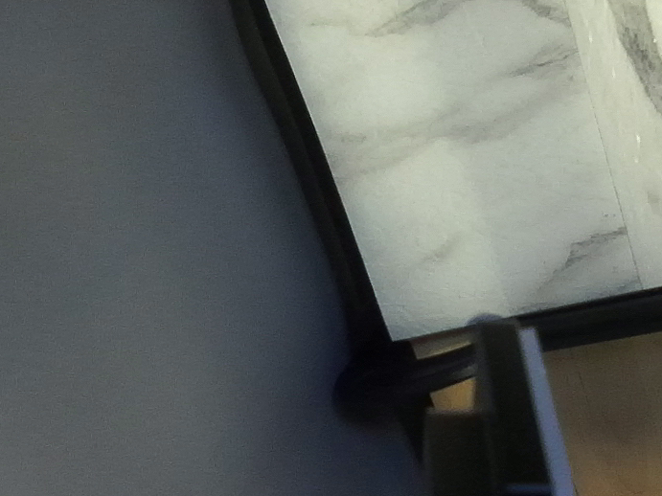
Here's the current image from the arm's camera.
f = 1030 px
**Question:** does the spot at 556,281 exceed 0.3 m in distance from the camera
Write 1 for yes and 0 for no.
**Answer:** 1

